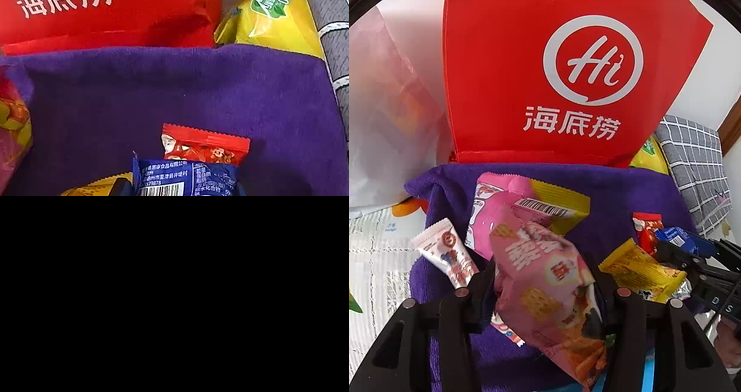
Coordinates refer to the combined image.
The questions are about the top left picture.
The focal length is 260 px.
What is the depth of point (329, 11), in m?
0.151
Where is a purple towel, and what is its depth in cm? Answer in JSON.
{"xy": [179, 94], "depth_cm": 19.6}
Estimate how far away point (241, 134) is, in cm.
16.7
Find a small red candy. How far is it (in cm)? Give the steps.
Position in the image: (206, 146)
Endpoints: (162, 141), (248, 150)
Size in the image = √((248 - 162)² + (150 - 141)²) = 86 px
Physical size ≈ 5.3 cm
Depth = focal length · physical size / size in the image = 260 · 5.3 / 86 = 16.0 cm
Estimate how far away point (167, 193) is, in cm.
10.4
